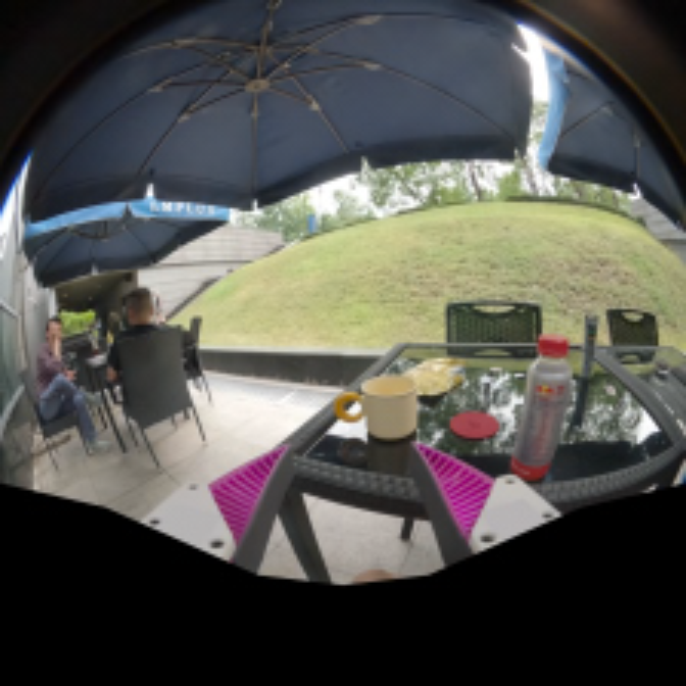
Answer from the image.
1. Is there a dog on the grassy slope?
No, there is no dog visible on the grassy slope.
2. What's the depth to the red-capped bottle seen at (x=546, y=411) in cm? Don't use digits.
twenty-two centimetres
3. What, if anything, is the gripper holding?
Nothing
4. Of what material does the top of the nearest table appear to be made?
Dark glass
5. which one is more distant the point at (x=516, y=173) or the beige cup seen at (x=390, y=405)
the point at (x=516, y=173)
